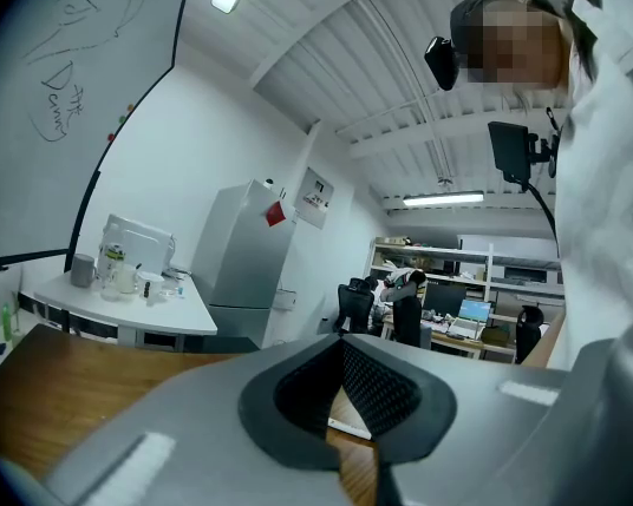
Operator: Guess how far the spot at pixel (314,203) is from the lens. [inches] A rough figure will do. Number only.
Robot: 81
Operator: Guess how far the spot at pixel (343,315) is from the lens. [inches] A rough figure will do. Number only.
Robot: 86
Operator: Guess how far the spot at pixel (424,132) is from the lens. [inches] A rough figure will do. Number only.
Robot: 61
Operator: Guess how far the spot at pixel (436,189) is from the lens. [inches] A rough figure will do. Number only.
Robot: 102
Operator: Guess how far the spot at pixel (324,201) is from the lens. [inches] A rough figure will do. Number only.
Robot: 85
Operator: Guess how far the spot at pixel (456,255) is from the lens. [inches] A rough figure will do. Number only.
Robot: 92
